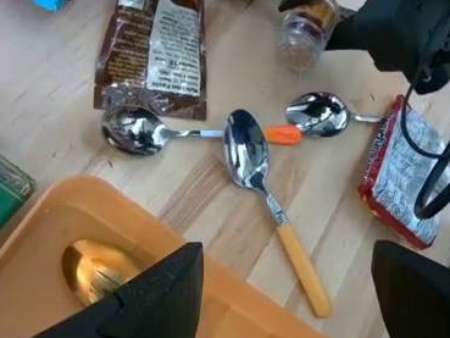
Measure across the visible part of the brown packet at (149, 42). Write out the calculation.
Physical size ≈ 7.2 cm
Endpoints: (103, 42), (204, 42)
Size in the image = 204 − 103 = 101 px
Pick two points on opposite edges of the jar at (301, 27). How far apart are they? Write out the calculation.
Physical size ≈ 3.9 cm
Endpoints: (284, 18), (328, 41)
Size in the image = √((328 − 284)² + (41 − 18)²) = 50 px
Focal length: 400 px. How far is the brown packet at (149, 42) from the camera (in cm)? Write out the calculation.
Distance from the camera = focal length × physical size ÷ size in the image = 400 × 7.2 ÷ 101 = 28.5 cm
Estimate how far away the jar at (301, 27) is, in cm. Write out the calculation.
Distance from the camera = focal length × physical size ÷ size in the image = 400 × 3.9 ÷ 50 = 31.2 cm
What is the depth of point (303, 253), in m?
0.33
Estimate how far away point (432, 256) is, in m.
0.45
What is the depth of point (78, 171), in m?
0.25
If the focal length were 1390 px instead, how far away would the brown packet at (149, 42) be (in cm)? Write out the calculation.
Distance from the camera = focal length × physical size ÷ size in the image = 1390 × 7.2 ÷ 101 = 99.1 cm
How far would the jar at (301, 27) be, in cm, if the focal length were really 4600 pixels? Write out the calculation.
Distance from the camera = focal length × physical size ÷ size in the image = 4600 × 3.9 ÷ 50 = 358.8 cm
